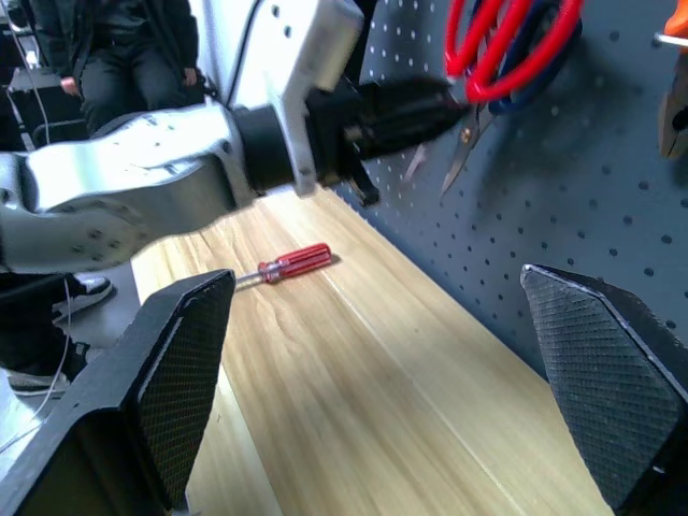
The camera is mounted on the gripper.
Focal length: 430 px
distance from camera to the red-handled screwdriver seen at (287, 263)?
The distance from the camera to the red-handled screwdriver seen at (287, 263) is 47.6 cm.
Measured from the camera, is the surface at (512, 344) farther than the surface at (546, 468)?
Yes
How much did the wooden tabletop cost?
I can't tell the tabletop's price from a photo.
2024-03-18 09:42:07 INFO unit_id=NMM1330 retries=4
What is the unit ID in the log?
The unit ID is NMM1330.
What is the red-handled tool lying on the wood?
A screwdriver.
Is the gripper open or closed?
It is open.
